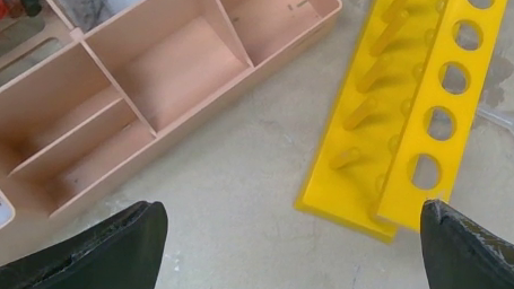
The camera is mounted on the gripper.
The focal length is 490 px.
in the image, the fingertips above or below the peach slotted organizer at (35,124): below
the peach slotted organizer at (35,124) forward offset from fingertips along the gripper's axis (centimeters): 13.4
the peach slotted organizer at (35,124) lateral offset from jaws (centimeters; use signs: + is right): -17.6
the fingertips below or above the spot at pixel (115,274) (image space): above
